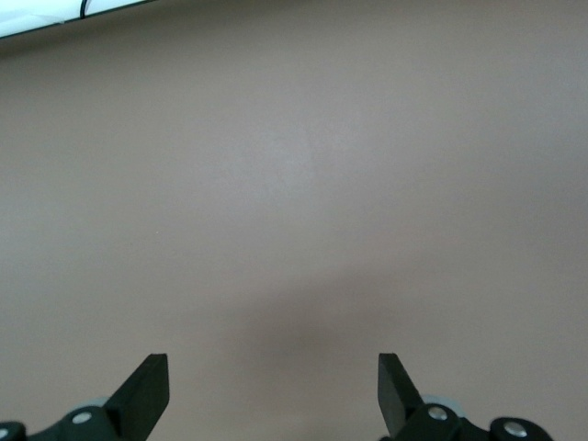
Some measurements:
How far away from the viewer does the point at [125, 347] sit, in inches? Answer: Around 22.9 in.
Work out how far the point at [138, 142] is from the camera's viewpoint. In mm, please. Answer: Around 566 mm.
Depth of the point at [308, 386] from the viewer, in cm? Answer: Around 57.7 cm.
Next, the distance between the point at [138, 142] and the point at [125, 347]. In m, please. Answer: Around 0.335 m.
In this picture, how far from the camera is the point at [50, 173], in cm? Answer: Around 57.3 cm.
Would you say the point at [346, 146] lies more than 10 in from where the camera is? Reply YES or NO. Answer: YES.
